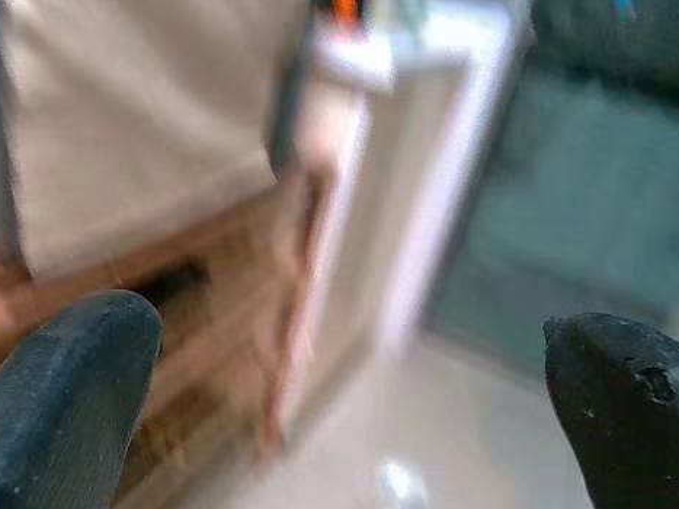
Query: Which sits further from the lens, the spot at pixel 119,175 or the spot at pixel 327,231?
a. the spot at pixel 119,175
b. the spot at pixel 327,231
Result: b.
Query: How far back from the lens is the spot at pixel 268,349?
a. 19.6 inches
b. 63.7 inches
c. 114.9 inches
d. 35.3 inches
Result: d.
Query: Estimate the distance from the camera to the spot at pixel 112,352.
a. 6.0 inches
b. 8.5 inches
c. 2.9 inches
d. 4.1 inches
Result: c.
